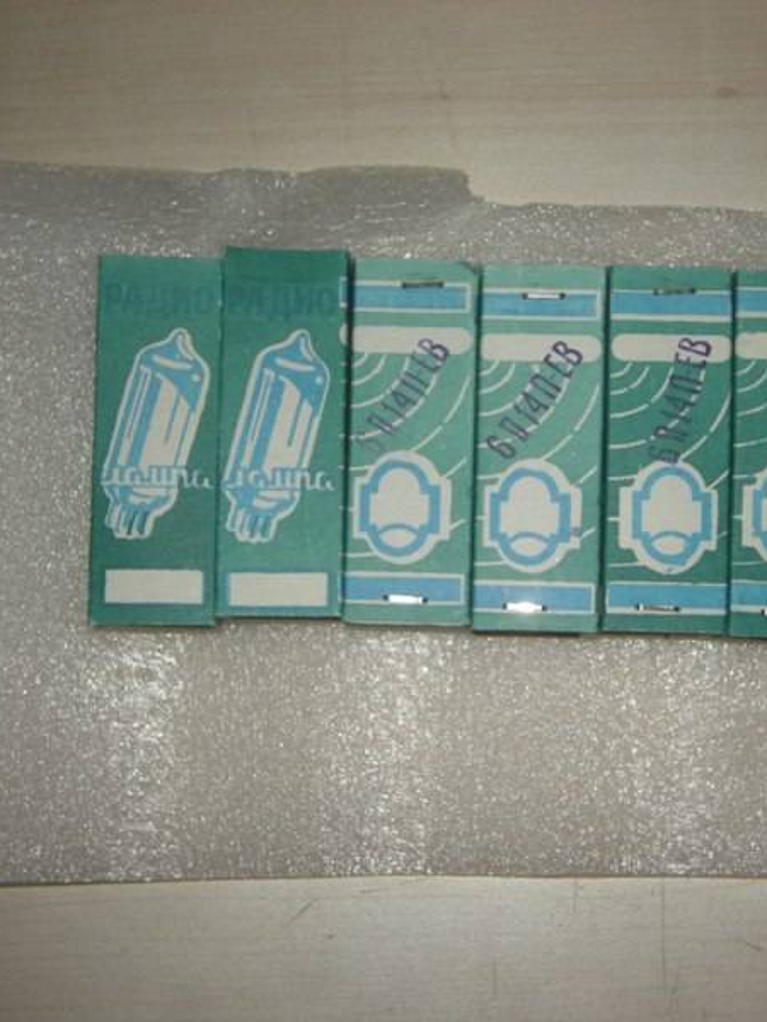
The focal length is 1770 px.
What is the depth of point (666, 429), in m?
0.391
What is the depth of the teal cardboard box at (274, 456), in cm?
40.2
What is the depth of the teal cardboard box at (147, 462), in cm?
40.1
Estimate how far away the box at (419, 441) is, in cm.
40.3
